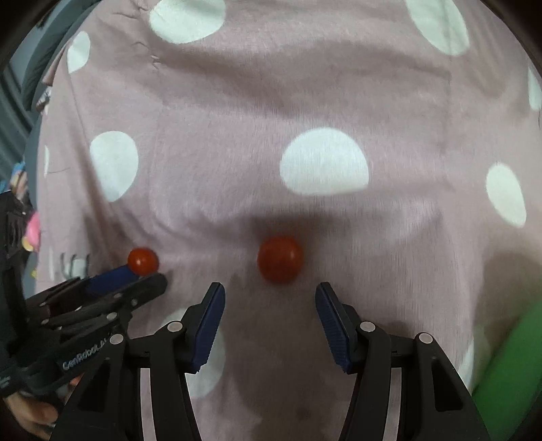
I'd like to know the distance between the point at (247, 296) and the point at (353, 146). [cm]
~13.7 cm
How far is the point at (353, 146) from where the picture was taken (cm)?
The depth is 14.4 cm.
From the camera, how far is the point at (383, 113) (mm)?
I'd estimate 127 mm.
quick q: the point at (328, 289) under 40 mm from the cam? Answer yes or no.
No.
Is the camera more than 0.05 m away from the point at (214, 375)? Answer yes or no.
Yes.
